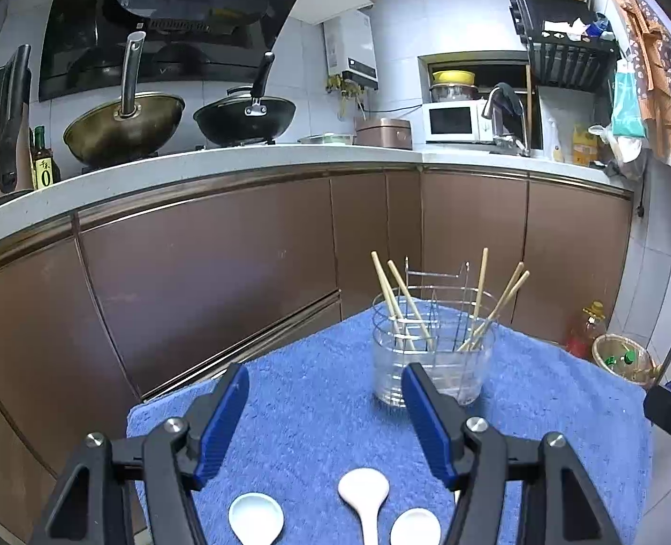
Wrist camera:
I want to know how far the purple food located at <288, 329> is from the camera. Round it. This photo doesn't show any purple food.
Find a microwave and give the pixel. <455, 122>
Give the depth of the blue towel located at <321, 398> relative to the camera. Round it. Roughly 0.36 m from the viewpoint.
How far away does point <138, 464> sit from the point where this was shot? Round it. Roughly 0.06 m.
